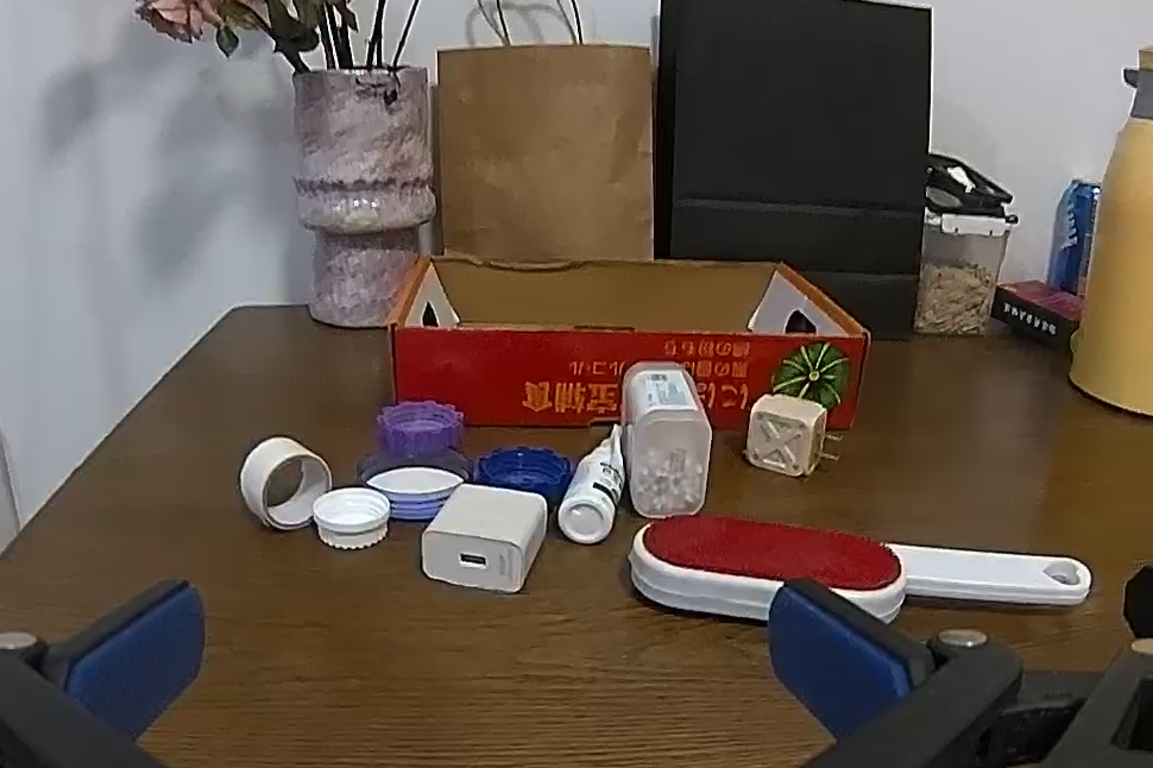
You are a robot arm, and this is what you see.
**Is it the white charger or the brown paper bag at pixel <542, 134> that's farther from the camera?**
The brown paper bag

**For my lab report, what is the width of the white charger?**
About 5.4 centimeters

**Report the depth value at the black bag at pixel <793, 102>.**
About 75.2 centimeters

